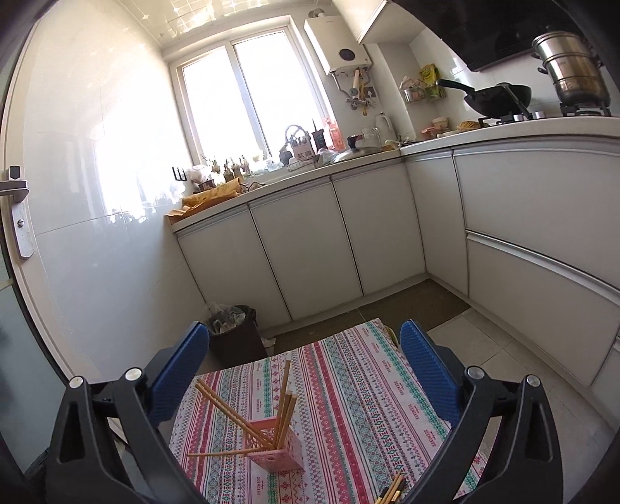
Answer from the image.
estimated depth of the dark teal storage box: Dark teal storage box not found.
more distant of the spot at 311,196 / the spot at 345,374: The spot at 311,196.
dark waste bin position in the image: 236,333
proximity winner the spot at 237,271 vs the spot at 131,204: The spot at 131,204.
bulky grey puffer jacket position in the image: Not in frame.
